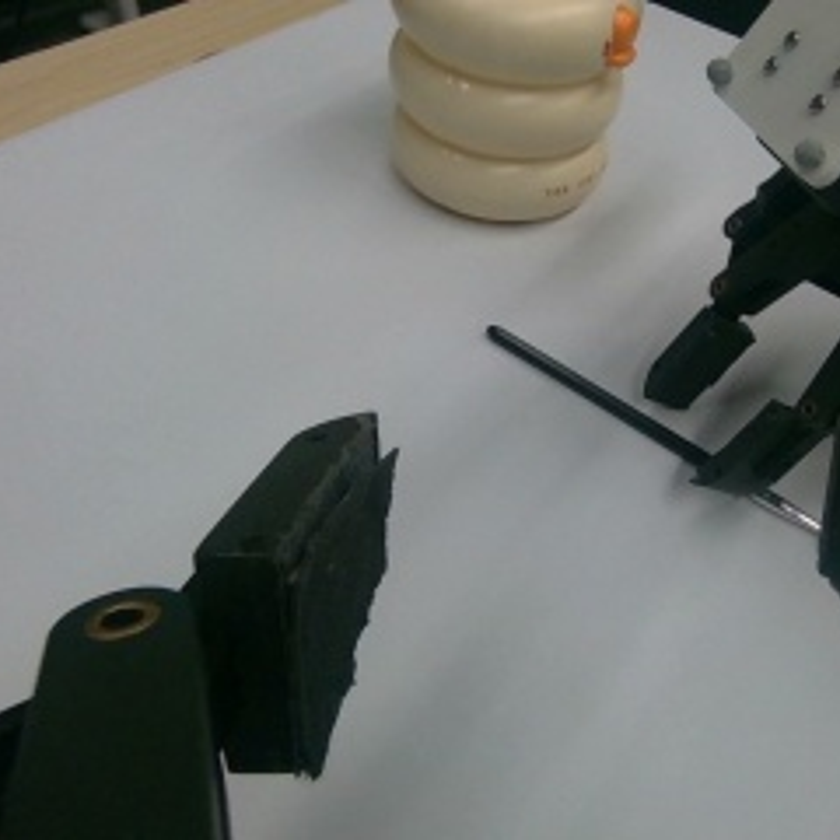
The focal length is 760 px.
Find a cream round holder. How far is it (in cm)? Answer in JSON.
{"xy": [505, 64], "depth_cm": 28.2}
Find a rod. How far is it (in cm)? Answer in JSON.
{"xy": [768, 498], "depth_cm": 26.1}
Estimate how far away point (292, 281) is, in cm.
29.9
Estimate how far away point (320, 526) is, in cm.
7.7
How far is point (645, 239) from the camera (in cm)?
35.0
